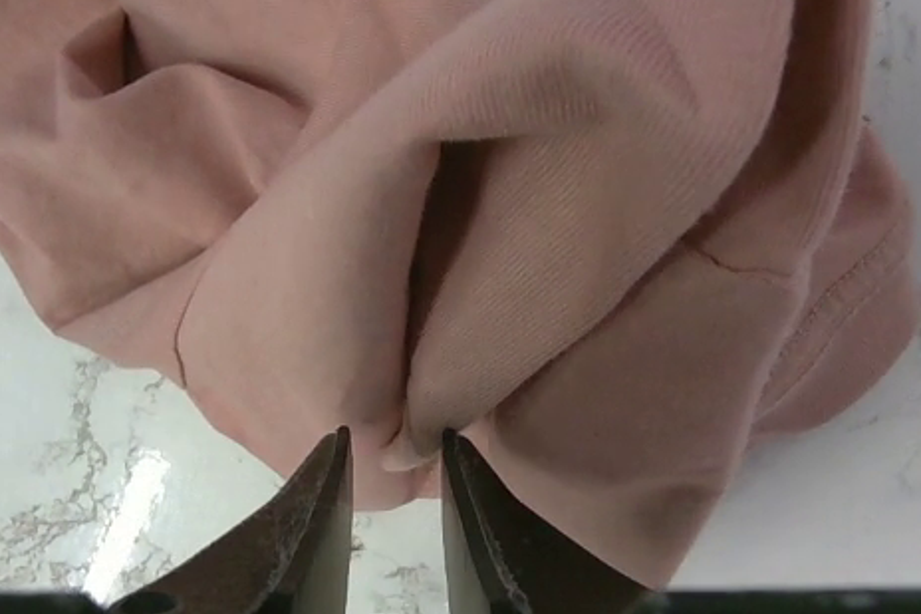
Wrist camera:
1. Distance from the jaw tips to the cloth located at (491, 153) along the approach axis in cm? Tell me briefly.
About 0.7 cm.
